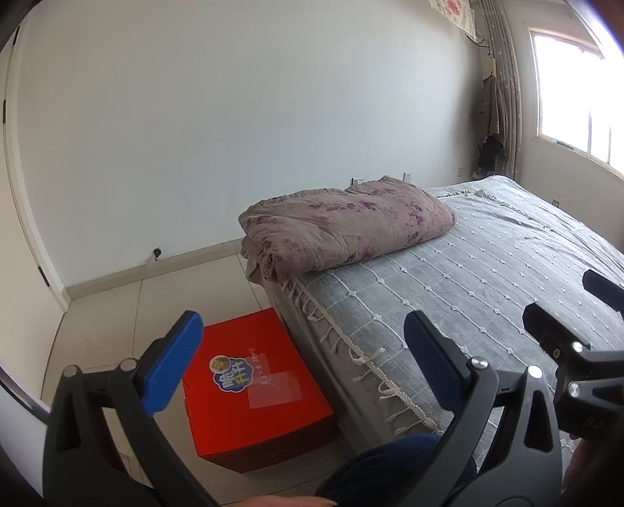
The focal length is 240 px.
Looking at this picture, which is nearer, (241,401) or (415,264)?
(241,401)

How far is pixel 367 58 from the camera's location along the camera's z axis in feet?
3.646

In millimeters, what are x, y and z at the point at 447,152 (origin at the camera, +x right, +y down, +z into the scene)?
(1329, -871, 1789)

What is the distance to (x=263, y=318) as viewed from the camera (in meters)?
0.521

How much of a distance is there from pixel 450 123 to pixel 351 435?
2.336m

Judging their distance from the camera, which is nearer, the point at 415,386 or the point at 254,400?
the point at 415,386

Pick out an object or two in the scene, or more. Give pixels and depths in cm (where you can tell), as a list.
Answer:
- red cardboard box [257, 385]: 37.3 cm
- bright window [577, 93]
- grey bedspread [488, 280]: 40.3 cm

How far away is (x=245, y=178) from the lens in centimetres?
120.5

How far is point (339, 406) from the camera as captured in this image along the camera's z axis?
358 millimetres

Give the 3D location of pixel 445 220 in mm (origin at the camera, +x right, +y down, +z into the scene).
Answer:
(378, -68, 552)

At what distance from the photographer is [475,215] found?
69.9 cm

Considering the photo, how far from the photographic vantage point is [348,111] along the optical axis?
125.4cm

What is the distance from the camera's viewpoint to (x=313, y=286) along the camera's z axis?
0.434 meters

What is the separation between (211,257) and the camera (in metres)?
1.326

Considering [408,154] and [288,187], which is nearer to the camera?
[288,187]

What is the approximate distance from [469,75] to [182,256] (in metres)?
2.983

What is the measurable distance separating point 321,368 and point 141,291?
1.172 m

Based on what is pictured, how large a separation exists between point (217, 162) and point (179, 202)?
11.24 inches
